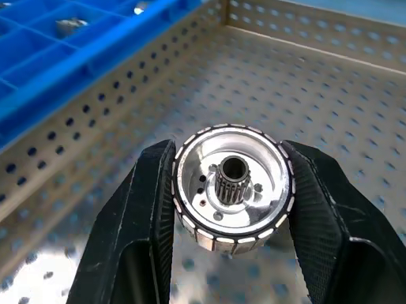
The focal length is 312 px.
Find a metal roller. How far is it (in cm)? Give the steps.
Location: (232, 190)
Endpoints: (228, 252), (239, 125)
Apparent size = √((239 - 228)² + (252 - 125)²) = 127 px
Physical size ≈ 3.6 cm
Distance = focal length × physical size / apparent size = 312 × 3.6 / 127 = 8.8 cm
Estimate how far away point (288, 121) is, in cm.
23.2
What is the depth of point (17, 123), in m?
0.18
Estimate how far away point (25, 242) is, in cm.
17.8
